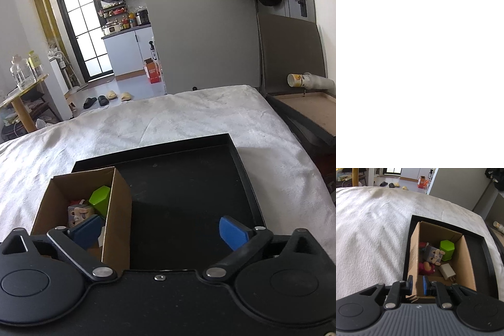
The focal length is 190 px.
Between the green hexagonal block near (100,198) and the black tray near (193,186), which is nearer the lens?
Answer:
The green hexagonal block.
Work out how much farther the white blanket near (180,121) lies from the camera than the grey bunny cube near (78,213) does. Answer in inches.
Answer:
Roughly 11.1 in.
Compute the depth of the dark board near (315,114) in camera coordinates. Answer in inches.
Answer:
Roughly 21.3 in.
